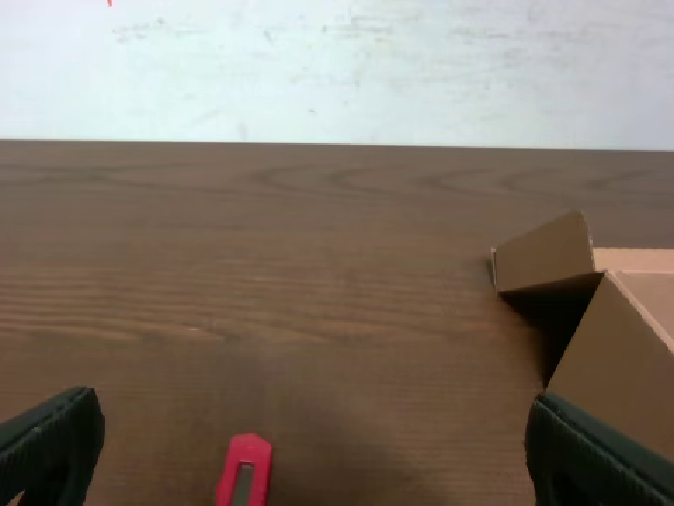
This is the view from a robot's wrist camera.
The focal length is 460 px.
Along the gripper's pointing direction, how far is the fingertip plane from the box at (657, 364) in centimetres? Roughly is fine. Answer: 9 cm more.
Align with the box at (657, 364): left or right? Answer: Looks like right.
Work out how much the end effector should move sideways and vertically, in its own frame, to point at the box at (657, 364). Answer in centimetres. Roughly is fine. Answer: It's 16 cm to the right and 6 cm down.
